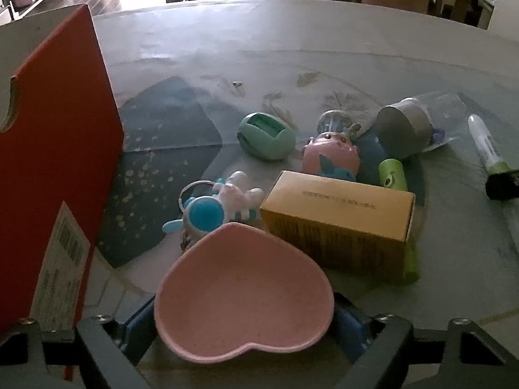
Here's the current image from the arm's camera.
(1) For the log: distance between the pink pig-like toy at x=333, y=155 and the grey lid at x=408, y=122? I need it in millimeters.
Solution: 63
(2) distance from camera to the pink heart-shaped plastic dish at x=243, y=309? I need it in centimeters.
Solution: 14.5
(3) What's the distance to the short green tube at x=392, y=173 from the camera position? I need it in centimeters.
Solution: 19.6
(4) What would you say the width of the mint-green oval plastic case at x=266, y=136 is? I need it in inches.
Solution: 1.5
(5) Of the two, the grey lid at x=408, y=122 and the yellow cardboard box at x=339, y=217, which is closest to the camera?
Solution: yellow cardboard box
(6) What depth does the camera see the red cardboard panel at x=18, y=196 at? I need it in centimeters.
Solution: 11.3
